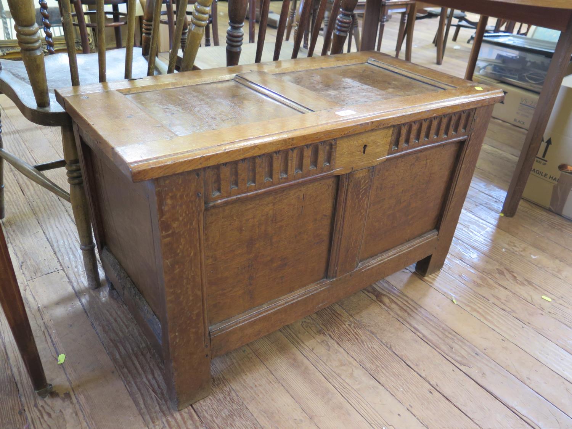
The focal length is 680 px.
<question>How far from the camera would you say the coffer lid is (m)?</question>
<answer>1.33 m</answer>
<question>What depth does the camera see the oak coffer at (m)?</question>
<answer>1.28 m</answer>
